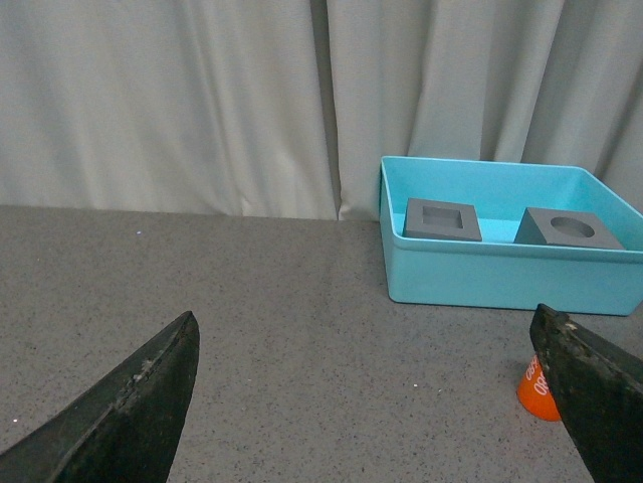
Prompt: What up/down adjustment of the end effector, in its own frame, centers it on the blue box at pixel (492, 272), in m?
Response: 0.188 metres down

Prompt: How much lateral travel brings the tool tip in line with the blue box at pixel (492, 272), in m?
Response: 0.189 metres to the right

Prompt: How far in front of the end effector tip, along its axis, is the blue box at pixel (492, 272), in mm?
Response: 305 millimetres

